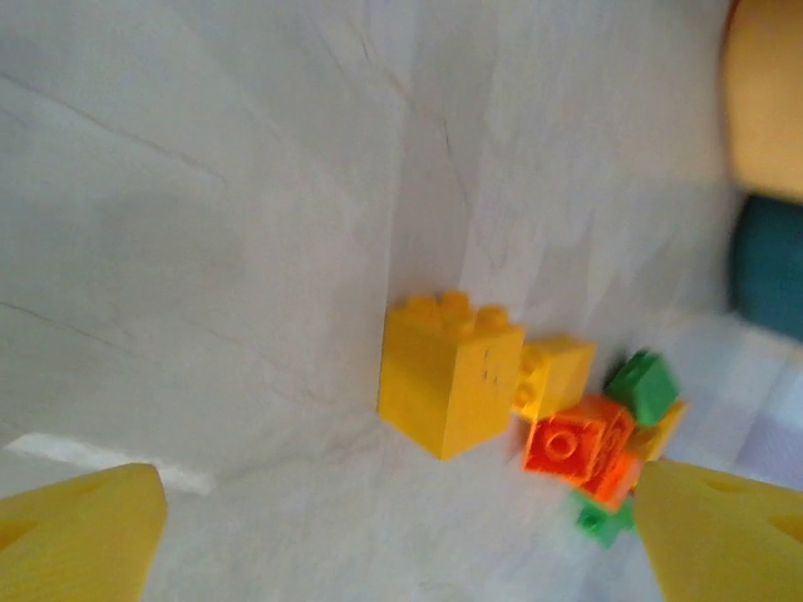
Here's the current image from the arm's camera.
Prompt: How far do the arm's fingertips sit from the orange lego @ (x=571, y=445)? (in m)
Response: The orange lego @ (x=571, y=445) lies roughly 0.16 metres from the fingertips.

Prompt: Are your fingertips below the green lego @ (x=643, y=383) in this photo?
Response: Yes.

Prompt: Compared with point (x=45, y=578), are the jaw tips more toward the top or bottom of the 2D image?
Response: The jaw tips are nearer the top of the 2D image than point (x=45, y=578).

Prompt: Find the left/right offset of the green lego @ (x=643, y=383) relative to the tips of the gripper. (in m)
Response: The lateral offset of the green lego @ (x=643, y=383) from the gripper fingertips is 0.14 metres to the right.

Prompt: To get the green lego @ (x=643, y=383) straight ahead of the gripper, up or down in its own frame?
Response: In the end effector's frame, the vertical direction toward the green lego @ (x=643, y=383) is down.

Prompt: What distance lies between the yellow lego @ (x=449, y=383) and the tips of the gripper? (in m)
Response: From the end effector fingertips to the yellow lego @ (x=449, y=383) it is 0.05 metres.

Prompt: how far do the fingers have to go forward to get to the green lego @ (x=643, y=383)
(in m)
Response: Along the tool axis, the green lego @ (x=643, y=383) sits beyond the tool tip by 0.16 metres.

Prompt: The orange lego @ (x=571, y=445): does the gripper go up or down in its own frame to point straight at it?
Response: To aim directly at the orange lego @ (x=571, y=445), the end effector must shift, in its own frame, down.

